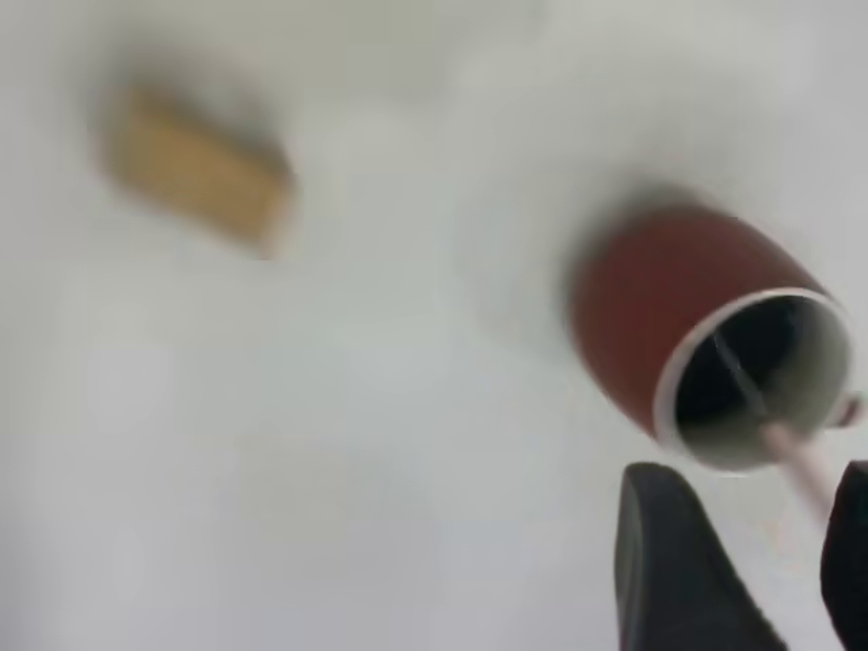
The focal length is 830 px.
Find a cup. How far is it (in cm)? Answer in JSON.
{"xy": [678, 319], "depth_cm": 31.5}
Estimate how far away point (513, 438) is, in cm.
43.3
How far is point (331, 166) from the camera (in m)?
0.347
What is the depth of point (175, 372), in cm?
37.2
